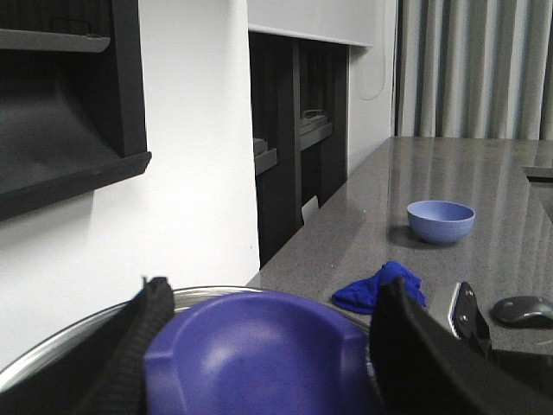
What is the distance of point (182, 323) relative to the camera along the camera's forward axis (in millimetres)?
105

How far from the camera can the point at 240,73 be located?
742mm

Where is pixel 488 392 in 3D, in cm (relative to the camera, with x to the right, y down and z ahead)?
(3.4, 3.3, 6.9)

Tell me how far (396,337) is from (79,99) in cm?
38.2

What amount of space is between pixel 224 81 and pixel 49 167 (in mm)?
399

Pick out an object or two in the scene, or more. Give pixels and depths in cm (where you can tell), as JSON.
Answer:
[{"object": "blue bowl", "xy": [441, 220]}, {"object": "dark mouse", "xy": [522, 309], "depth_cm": 68.3}, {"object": "purple lid knob", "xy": [259, 354], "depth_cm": 10.9}, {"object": "blue cloth", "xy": [371, 289], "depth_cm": 77.2}]

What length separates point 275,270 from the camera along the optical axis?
35.27 inches

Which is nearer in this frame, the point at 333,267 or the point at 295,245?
the point at 333,267

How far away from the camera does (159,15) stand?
0.527 meters

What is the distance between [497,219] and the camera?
1.153 meters

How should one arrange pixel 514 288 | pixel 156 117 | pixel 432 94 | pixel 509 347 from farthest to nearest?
pixel 432 94
pixel 514 288
pixel 509 347
pixel 156 117

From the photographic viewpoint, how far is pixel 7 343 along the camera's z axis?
1.238ft

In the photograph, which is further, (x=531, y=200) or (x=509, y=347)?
(x=531, y=200)

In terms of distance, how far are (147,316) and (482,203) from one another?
1.364m

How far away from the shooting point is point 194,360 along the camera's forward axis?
0.333 ft

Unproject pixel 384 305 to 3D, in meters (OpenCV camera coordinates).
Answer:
(0.026, 0.028, 0.105)

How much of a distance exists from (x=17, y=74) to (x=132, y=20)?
0.357 feet

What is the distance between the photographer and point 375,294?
75.6 cm
